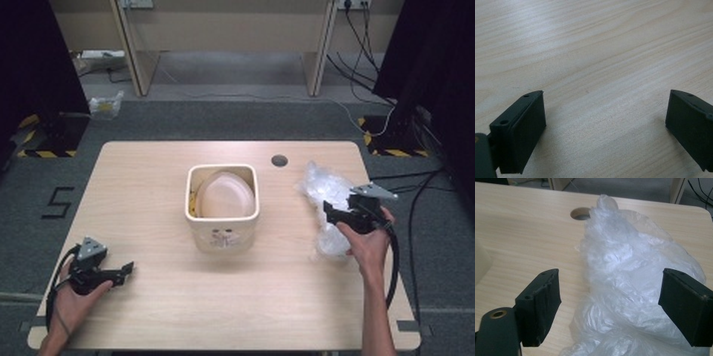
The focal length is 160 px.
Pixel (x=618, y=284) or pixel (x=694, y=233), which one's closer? Pixel (x=618, y=284)
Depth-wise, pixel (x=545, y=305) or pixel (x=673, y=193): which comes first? Pixel (x=545, y=305)
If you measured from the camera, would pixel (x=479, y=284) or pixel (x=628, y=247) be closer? Pixel (x=628, y=247)
